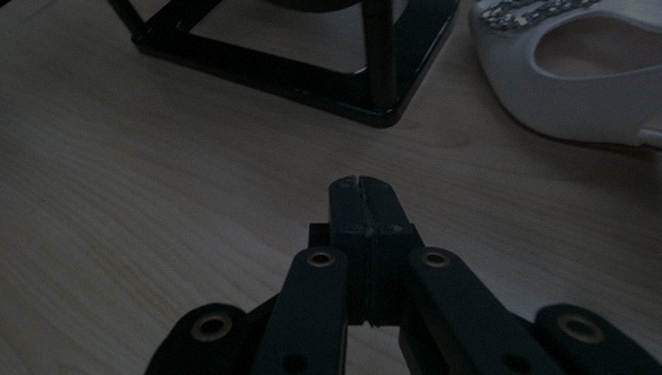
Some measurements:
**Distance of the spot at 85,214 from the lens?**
Approximately 0.230 m.

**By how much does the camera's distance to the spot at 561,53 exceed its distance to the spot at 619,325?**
Approximately 0.062 m.

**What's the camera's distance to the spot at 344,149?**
Approximately 0.219 m.

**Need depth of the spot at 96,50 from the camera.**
Approximately 0.336 m.

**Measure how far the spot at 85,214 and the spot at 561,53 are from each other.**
Approximately 0.327 m.

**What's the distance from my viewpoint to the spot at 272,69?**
Approximately 0.255 m.

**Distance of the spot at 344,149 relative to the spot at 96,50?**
Approximately 0.293 m.

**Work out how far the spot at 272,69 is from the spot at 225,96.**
Approximately 0.044 m.

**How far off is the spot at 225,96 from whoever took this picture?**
Approximately 0.266 m.

